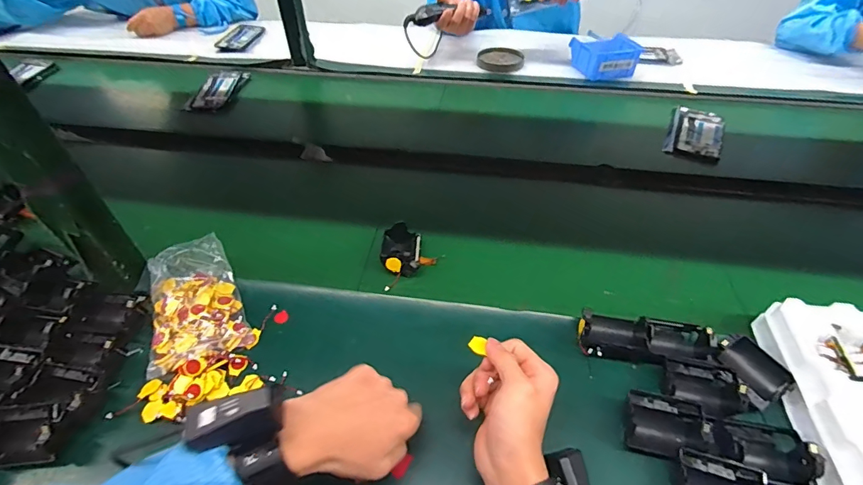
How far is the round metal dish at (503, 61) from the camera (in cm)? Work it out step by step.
Endpoints: (475, 60), (524, 60)
Physical span ≈ 12.0 cm
Span in pixels = 524 − 475 = 49 px
Focal length ≈ 430 px
Distance from the camera = focal length × physical span ÷ span in pixels = 430 × 12.0 ÷ 49 = 105.3 cm
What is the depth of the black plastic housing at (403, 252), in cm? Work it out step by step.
Endpoints: (402, 221), (402, 276)
Physical span ≈ 7.7 cm
Span in pixels = 276 − 221 = 55 px
Distance from the camera = focal length × physical span ÷ span in pixels = 430 × 7.7 ÷ 55 = 60.2 cm
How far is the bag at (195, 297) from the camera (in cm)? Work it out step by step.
Endpoints: (171, 246), (208, 359)
Physical span ≈ 14.6 cm
Span in pixels = √((208 − 171)² + (359 − 246)²) = 119 px
Distance from the camera = focal length × physical span ÷ span in pixels = 430 × 14.6 ÷ 119 = 52.8 cm
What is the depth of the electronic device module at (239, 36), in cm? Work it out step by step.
Endpoints: (214, 46), (265, 29)
Physical span ≈ 14.9 cm
Span in pixels = √((265 − 214)² + (46 − 29)²) = 54 px
Distance from the camera = focal length × physical span ÷ span in pixels = 430 × 14.9 ÷ 54 = 118.6 cm
